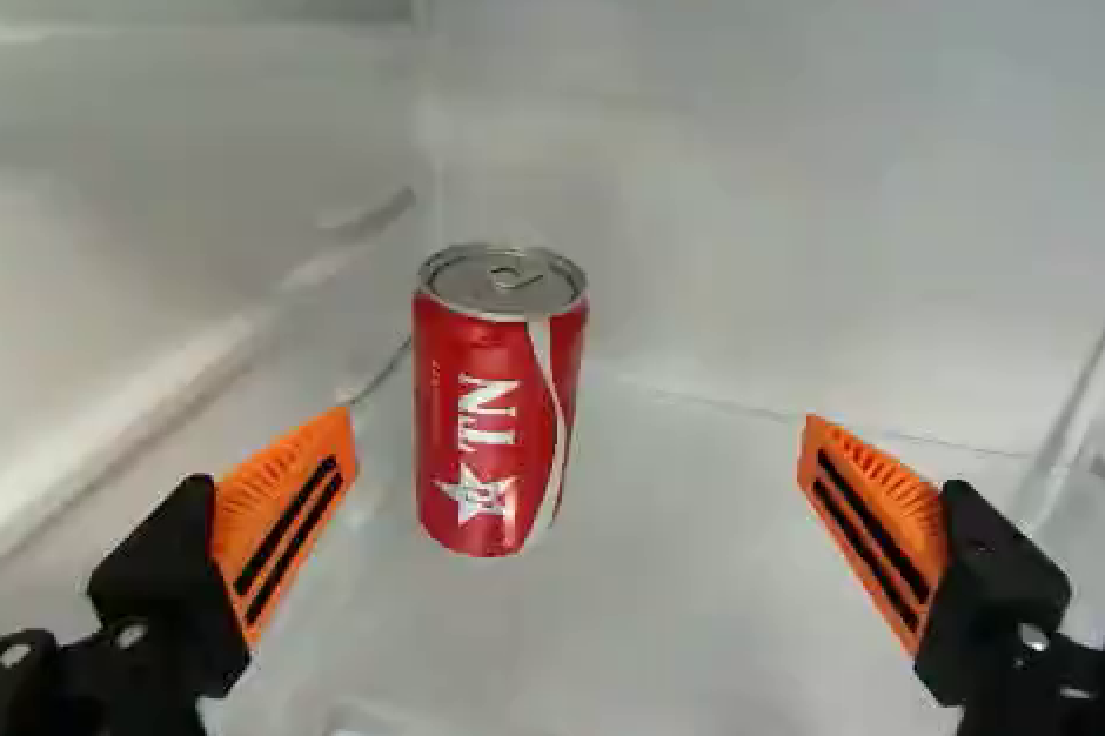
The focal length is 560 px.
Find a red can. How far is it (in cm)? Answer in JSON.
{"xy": [499, 400], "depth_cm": 17.1}
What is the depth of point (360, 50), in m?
0.220
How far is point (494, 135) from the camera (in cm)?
29.0
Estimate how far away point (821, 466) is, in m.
0.169
